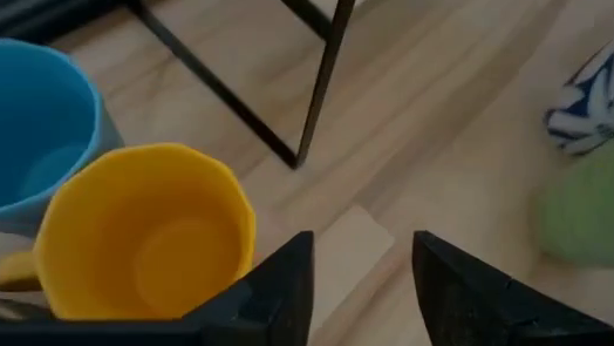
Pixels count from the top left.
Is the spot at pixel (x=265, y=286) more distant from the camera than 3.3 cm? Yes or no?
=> yes
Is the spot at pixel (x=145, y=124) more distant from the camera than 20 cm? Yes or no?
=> yes
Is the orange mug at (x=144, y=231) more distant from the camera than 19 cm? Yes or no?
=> yes
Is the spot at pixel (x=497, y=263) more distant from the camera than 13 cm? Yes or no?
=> yes
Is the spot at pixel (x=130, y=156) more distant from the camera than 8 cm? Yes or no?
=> yes
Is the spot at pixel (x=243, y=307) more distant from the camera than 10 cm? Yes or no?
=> no
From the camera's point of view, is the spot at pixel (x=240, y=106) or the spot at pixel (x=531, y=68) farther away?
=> spot at pixel (x=531, y=68)
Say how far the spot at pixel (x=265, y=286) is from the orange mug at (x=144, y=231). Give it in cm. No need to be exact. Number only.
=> 20
